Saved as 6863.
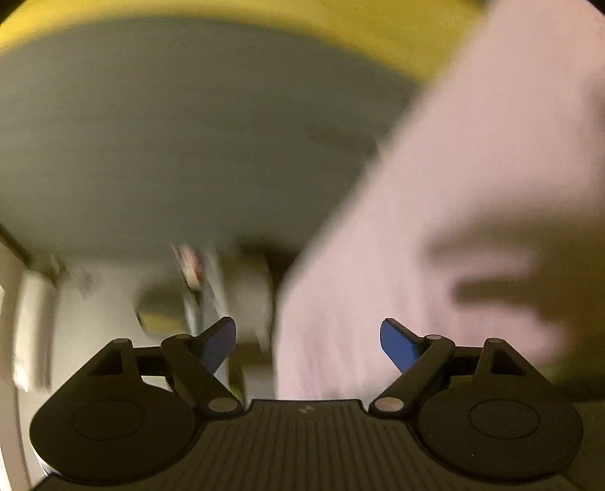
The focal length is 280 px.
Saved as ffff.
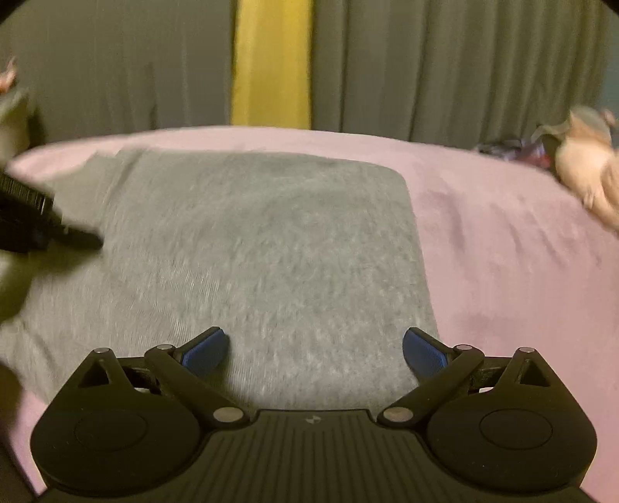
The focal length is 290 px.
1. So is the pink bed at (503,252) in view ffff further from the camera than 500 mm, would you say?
No
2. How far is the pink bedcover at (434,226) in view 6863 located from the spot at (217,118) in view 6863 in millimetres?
900 mm
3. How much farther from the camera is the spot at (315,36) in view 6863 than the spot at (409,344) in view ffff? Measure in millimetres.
482 mm
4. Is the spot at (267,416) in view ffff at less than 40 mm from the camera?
No
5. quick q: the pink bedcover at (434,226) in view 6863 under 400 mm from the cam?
Yes
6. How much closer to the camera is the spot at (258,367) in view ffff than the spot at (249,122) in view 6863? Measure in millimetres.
727 mm
